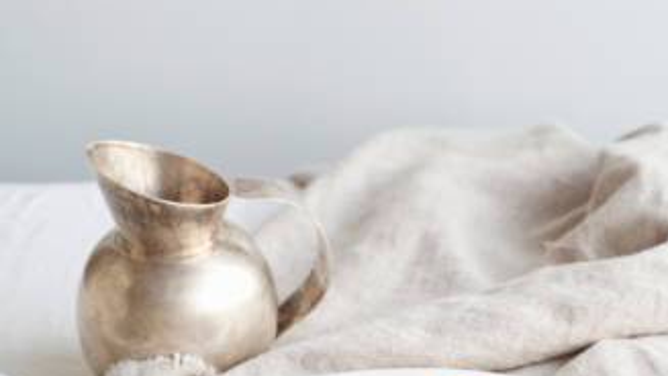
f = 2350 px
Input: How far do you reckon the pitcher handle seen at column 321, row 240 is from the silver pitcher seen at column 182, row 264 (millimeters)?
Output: 109mm
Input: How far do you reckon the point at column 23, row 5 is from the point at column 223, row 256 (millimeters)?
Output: 469mm
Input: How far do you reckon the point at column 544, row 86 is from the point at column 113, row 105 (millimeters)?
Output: 278mm
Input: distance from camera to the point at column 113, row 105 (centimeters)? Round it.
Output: 152cm
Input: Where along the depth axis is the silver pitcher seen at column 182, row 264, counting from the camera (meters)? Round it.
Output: 1.04m
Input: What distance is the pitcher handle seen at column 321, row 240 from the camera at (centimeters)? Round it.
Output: 114cm
